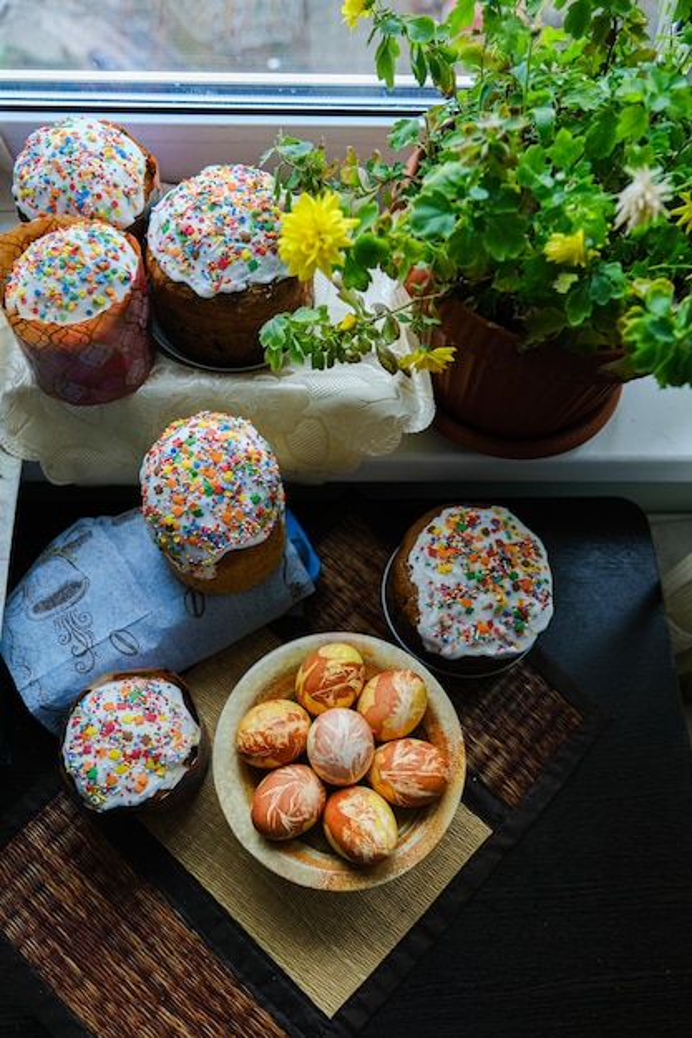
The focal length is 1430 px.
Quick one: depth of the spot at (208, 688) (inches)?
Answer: Estimated at 44.8 inches.
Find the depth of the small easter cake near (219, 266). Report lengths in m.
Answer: It's 1.012 meters away.
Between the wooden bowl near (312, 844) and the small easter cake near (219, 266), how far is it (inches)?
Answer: 16.9 inches or so.
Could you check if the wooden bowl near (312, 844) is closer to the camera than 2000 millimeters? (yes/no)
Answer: Yes
